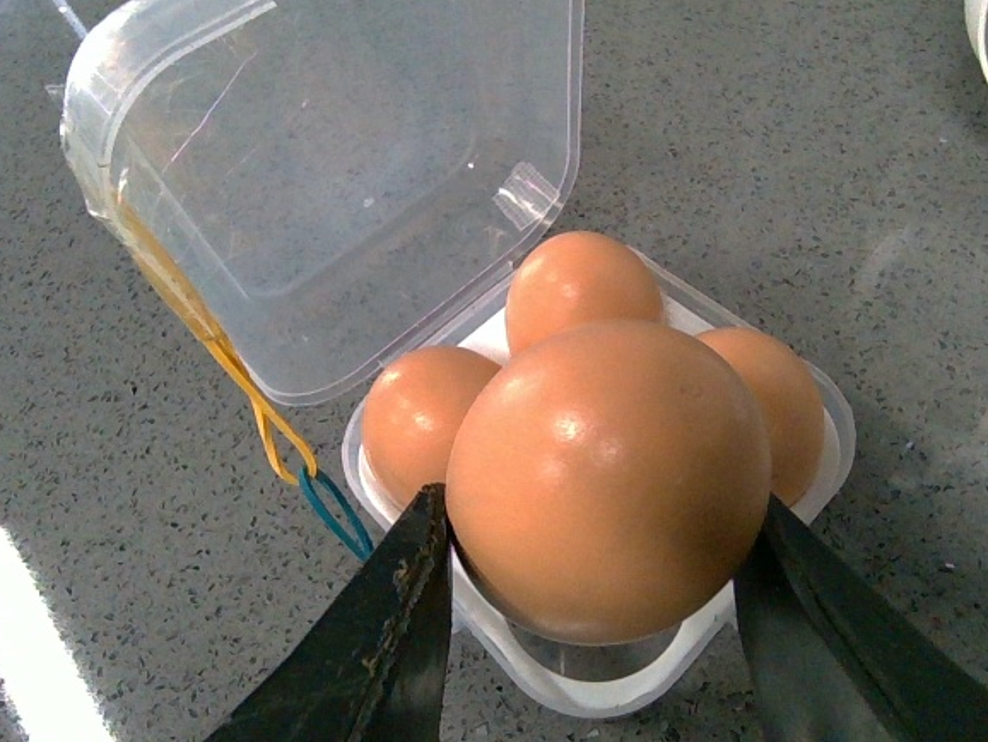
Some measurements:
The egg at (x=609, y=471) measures 4.3 cm across.
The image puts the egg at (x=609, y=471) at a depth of 7.9 cm.
